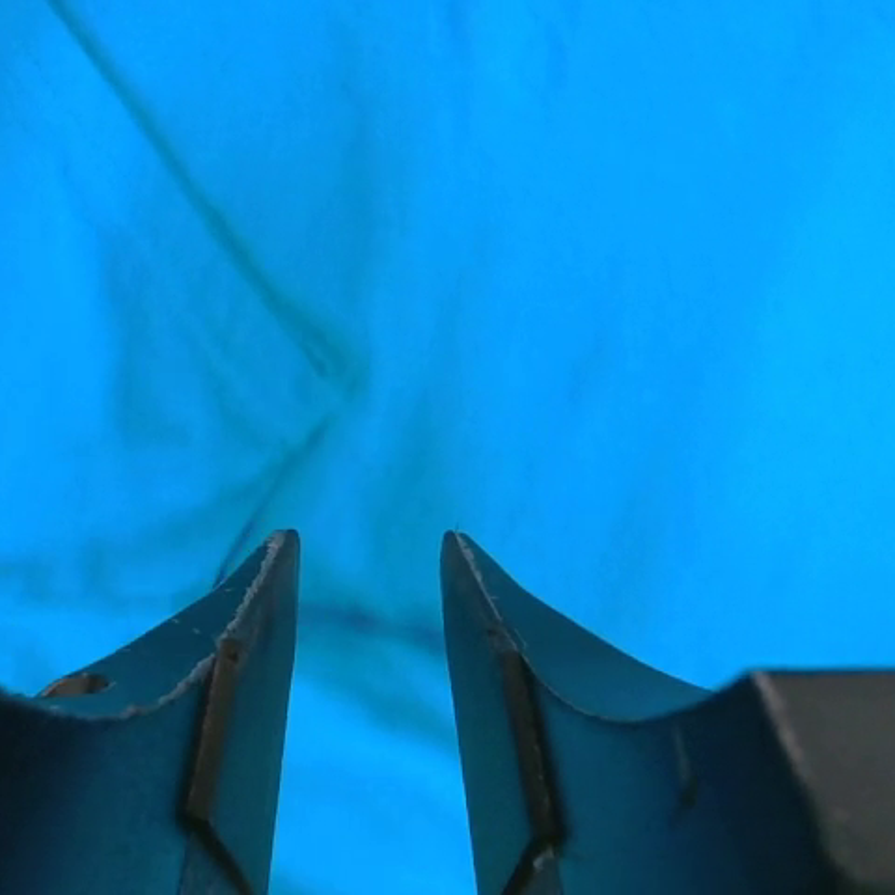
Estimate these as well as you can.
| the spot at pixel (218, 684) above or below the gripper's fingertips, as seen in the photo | below |
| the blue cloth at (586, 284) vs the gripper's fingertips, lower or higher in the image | higher |
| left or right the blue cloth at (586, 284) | right |
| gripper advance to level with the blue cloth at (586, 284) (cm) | 9.5 |
